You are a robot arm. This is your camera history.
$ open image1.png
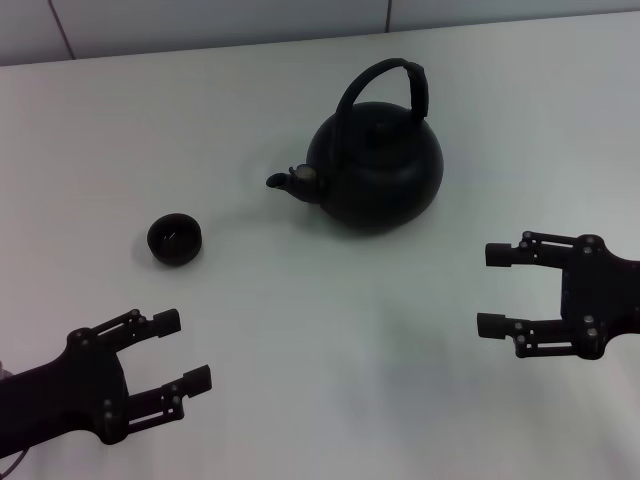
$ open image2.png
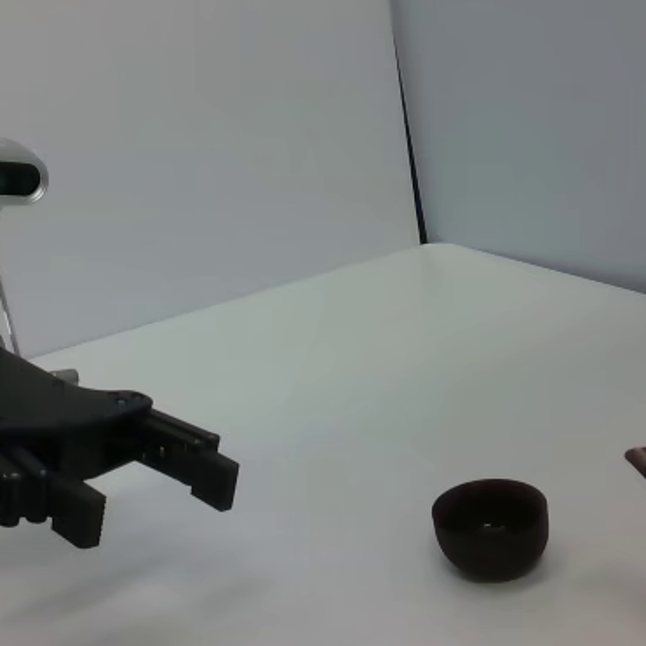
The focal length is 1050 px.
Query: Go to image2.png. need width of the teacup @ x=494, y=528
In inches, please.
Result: Close to 1.9 in.
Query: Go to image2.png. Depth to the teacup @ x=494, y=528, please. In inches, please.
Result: The teacup @ x=494, y=528 sits about 19.1 in away.
